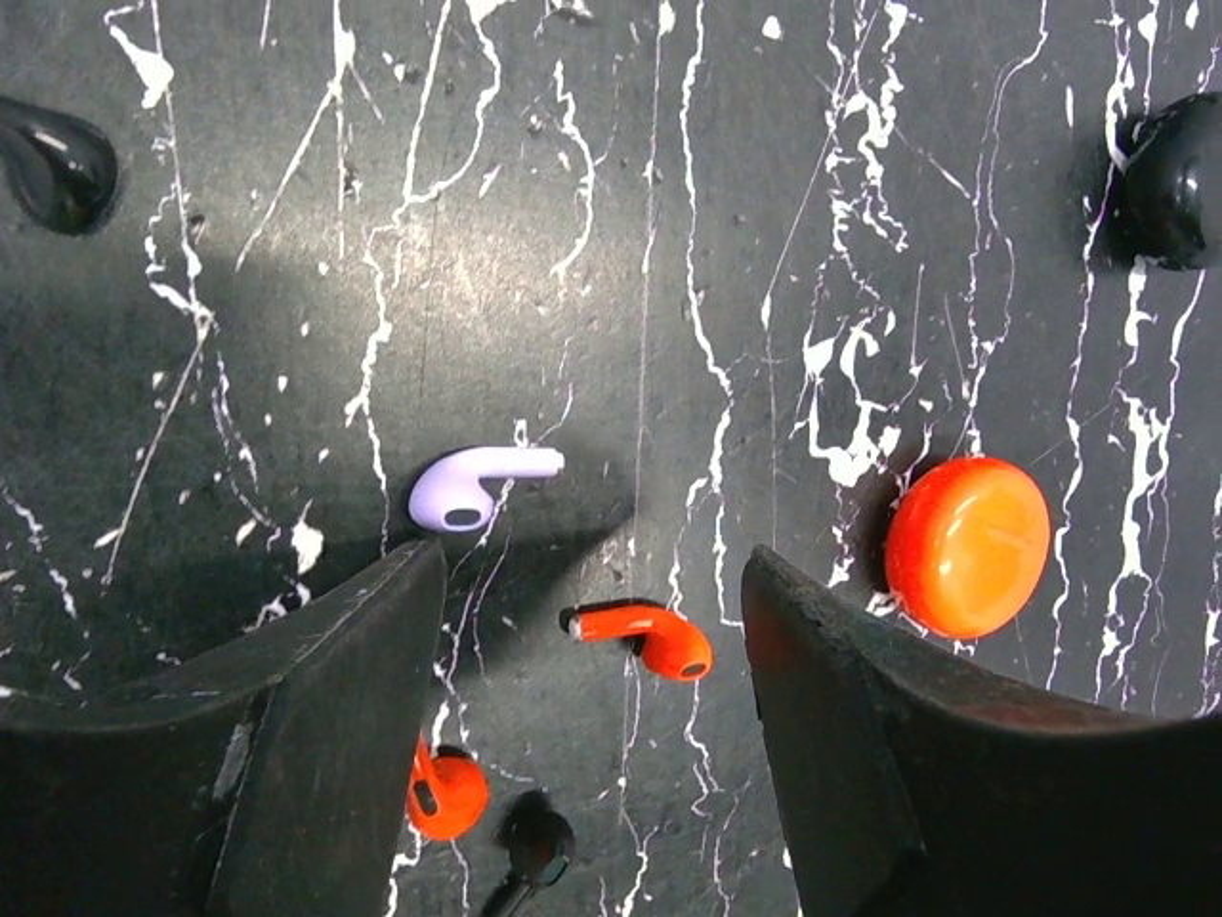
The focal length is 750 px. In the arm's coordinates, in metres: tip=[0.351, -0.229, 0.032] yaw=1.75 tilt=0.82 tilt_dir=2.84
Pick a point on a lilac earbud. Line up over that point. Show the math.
Lilac earbud: at (478, 488)
Spot straight below the gripper: (558, 540)
Offset right in the image ≈ -0.019 m
Offset up in the image ≈ 0.014 m
Image right, in the arm's axes = (cos(yaw), sin(yaw)) = (cos(1.75), sin(1.75)) = (-0.178, 0.984)
Image up, in the arm's axes = (-sin(yaw), cos(yaw)) = (-0.984, -0.178)
Move = offset right × image right + offset up × image up = -0.019 × (-0.178, 0.984) + 0.014 × (-0.984, -0.178) = (-0.010, -0.021) m
Target = tip + move = (0.351, -0.229) + (-0.010, -0.021) = (0.341, -0.250) m
Distance to move = √((-0.010)² + (-0.021)²) = 0.023 m
Lined up to begin with (within 0.02 m)? 0.023 ≥ 0.02, so no
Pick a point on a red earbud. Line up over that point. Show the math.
Red earbud: at (652, 637)
Spot straight below the gripper: (558, 540)
Offset right in the image ≈ 0.019 m
Offset up in the image ≈ -0.023 m
Image right, in the arm's axes = (cos(yaw), sin(yaw)) = (cos(1.75), sin(1.75)) = (-0.178, 0.984)
Image up, in the arm's axes = (-sin(yaw), cos(yaw)) = (-0.984, -0.178)
Move = offset right × image right + offset up × image up = 0.019 × (-0.178, 0.984) + (-0.023) × (-0.984, -0.178) = (0.019, 0.023) m
Target = tip + move = (0.351, -0.229) + (0.019, 0.023) = (0.370, -0.206) m
Distance to move = √(0.019² + 0.023²) = 0.030 m
Lined up to begin with (within 0.02 m)? 0.030 ≥ 0.02, so no
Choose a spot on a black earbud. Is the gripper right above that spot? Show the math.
Black earbud: at (535, 837)
Spot straight below the gripper: (558, 540)
Offset right in the image ≈ -0.009 m
Offset up in the image ≈ -0.065 m
Image right, in the arm's axes = (cos(yaw), sin(yaw)) = (cos(1.75), sin(1.75)) = (-0.178, 0.984)
Image up, in the arm's axes = (-sin(yaw), cos(yaw)) = (-0.984, -0.178)
Move = offset right × image right + offset up × image up = -0.009 × (-0.178, 0.984) + (-0.065) × (-0.984, -0.178) = (0.066, 0.003) m
Target = tip + move = (0.351, -0.229) + (0.066, 0.003) = (0.417, -0.226) m
Distance to move = √(0.066² + 0.003²) = 0.066 m
Lined up (within 0.02 m)? 0.066 ≥ 0.02, so no
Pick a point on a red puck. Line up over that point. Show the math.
Red puck: at (967, 545)
Spot straight below the gripper: (558, 540)
Offset right in the image ≈ 0.102 m
Offset up in the image ≈ -0.008 m
Image right, in the arm's axes = (cos(yaw), sin(yaw)) = (cos(1.75), sin(1.75)) = (-0.178, 0.984)
Image up, in the arm's axes = (-sin(yaw), cos(yaw)) = (-0.984, -0.178)
Move = offset right × image right + offset up × image up = 0.102 × (-0.178, 0.984) + (-0.008) × (-0.984, -0.178) = (-0.010, 0.102) m
Target = tip + move = (0.351, -0.229) + (-0.010, 0.102) = (0.341, -0.127) m
Distance to move = √((-0.010)² + 0.102²) = 0.102 m
Lined up to begin with (within 0.02 m)? 0.102 ≥ 0.02, so no
